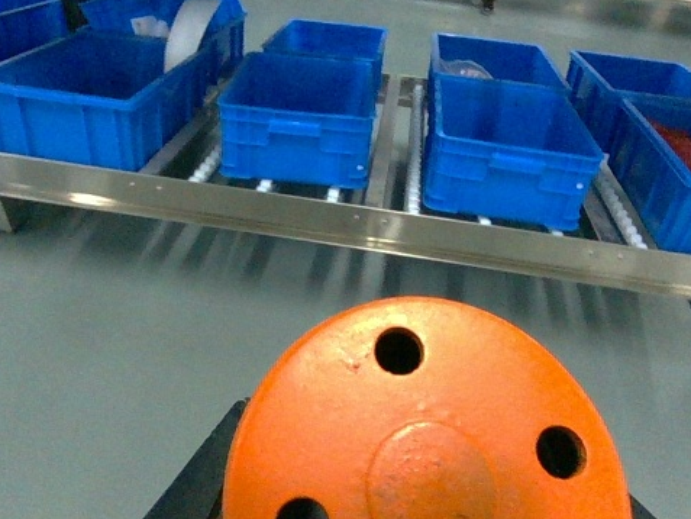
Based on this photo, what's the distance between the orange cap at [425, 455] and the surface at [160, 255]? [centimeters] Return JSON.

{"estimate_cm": 156.6}

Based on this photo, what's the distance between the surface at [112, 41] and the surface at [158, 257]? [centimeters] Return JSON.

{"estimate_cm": 58.9}

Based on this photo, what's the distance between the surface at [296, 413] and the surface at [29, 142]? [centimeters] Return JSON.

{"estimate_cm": 132.2}

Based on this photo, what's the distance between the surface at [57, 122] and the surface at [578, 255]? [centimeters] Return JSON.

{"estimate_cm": 108.0}

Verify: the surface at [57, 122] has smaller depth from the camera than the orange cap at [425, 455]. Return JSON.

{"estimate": false}

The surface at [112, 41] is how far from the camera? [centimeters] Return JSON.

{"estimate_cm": 152.0}

